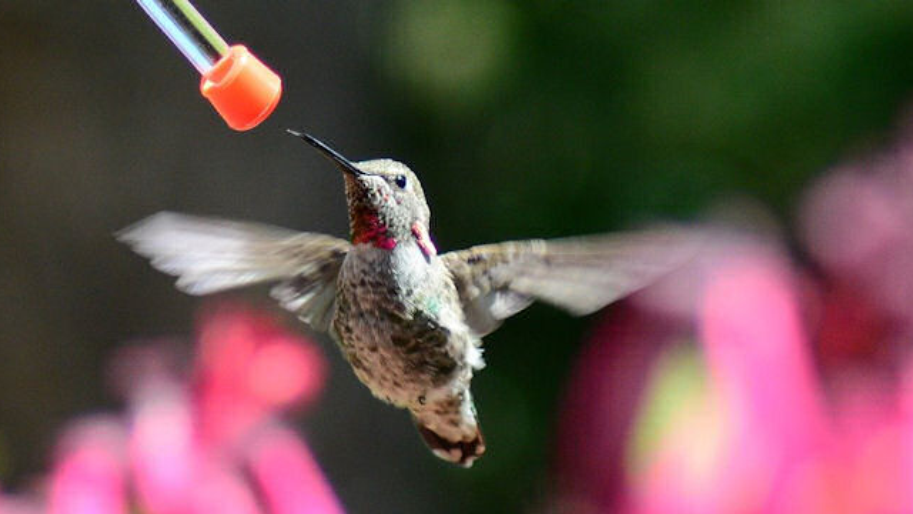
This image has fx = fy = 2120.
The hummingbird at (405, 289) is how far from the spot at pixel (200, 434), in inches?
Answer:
5.7 inches
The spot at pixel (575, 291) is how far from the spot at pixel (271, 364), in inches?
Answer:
5.9 inches
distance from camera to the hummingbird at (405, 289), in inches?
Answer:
15.4 inches
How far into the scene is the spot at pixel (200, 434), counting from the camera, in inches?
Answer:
20.6 inches
